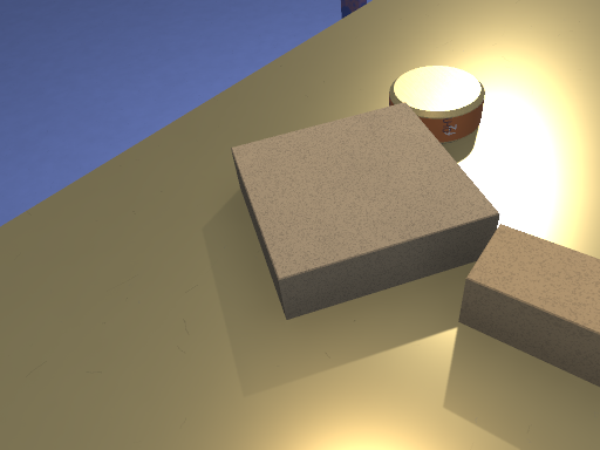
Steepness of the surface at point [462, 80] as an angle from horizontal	0 degrees
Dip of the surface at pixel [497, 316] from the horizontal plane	90 degrees
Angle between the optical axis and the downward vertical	45 degrees
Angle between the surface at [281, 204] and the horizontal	0 degrees
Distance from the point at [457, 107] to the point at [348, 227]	17.8 cm
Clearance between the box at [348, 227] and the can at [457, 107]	0.4 cm
